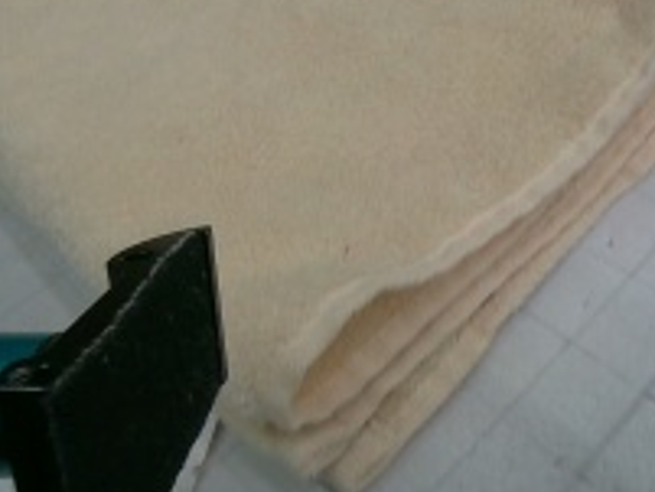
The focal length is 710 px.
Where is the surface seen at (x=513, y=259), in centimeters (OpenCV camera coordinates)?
(4.3, 0.3, 15.9)

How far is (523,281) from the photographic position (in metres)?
0.16

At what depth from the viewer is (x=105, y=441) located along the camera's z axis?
0.248 feet

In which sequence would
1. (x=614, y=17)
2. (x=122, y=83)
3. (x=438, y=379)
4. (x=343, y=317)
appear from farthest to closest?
(x=122, y=83), (x=614, y=17), (x=438, y=379), (x=343, y=317)

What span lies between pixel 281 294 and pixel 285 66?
0.09 meters

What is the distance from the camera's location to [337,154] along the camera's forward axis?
6.93 inches

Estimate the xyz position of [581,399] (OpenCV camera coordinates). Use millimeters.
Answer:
(54, 33, 145)

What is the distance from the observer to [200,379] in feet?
0.32

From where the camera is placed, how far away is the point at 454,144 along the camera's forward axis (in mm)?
167

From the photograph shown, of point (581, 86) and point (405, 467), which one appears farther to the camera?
point (581, 86)

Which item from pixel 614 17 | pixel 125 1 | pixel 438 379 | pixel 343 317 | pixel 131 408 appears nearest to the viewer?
pixel 131 408

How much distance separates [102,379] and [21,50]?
0.642 feet

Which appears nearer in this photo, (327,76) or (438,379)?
(438,379)

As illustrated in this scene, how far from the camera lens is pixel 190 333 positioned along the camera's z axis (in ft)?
0.31

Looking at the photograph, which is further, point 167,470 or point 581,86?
point 581,86

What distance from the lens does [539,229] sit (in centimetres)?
16.2

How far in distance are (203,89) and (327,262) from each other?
0.08 metres

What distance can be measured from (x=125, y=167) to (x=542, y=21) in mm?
117

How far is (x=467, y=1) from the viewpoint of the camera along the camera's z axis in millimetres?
200

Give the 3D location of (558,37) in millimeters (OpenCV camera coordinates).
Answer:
(61, -55, 181)

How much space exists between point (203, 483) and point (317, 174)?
0.07 metres

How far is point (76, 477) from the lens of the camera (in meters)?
0.07

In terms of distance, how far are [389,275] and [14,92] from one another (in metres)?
0.15
